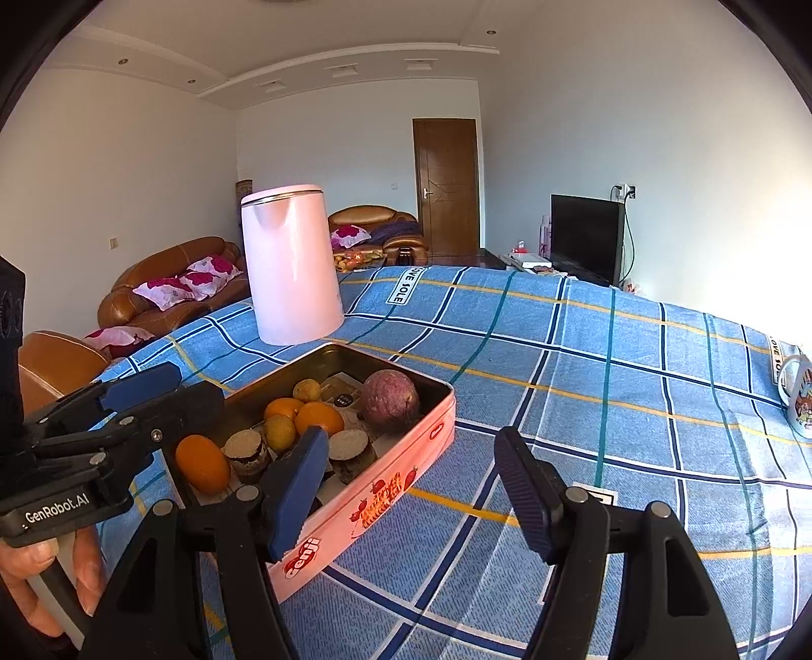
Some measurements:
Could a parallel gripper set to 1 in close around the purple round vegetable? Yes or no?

no

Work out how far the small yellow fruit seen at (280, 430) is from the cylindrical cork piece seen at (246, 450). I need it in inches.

Straight line: 1.2 in.

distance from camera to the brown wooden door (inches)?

About 144.7 in.

